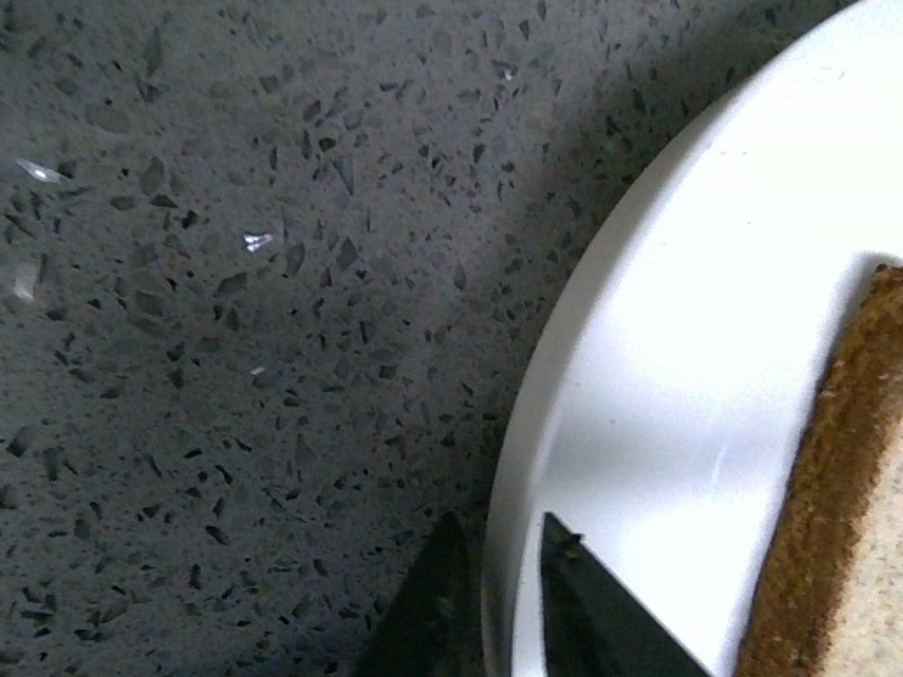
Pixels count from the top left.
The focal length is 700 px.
Robot, is the bread under 4.9 cm from your finger tips? Reply YES or NO. -> NO
Compute the left/right, up/down and forward/back components of the move to the plate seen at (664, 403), in the hand frame. -> Head 2.9 cm to the right, 1.0 cm up and 2.1 cm forward.
